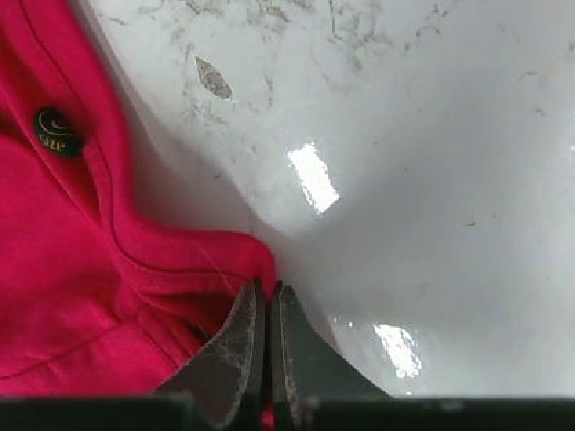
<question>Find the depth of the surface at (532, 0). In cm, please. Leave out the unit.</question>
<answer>10.7</answer>
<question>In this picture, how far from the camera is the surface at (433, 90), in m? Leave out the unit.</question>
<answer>0.119</answer>
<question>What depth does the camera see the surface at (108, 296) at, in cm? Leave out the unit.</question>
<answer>16.2</answer>
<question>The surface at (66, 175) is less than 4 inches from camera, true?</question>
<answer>no</answer>
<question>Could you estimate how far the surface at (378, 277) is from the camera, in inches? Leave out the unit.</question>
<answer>5.5</answer>
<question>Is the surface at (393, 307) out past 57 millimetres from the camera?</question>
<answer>yes</answer>
